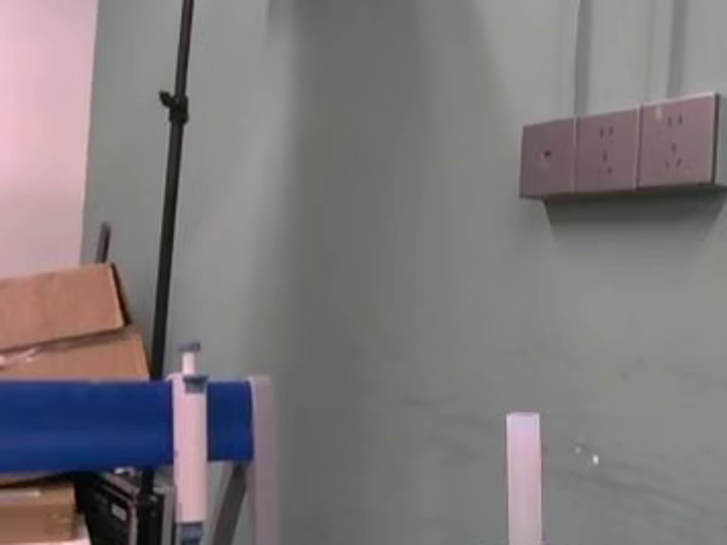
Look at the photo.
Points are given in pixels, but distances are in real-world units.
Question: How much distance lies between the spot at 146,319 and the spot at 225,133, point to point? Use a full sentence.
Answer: The estimated distance from the spot at 225,133 to the spot at 146,319 is 1.9 ft.

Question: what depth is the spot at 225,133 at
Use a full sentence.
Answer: In camera coordinates, the spot at 225,133 has a depth of 5.7 ft.

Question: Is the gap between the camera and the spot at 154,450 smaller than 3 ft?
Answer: Yes

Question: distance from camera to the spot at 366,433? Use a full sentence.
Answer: Measured from the camera, the spot at 366,433 is 4.0 ft away.

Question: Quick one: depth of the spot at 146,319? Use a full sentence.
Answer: The spot at 146,319 is at a depth of 6.9 ft.

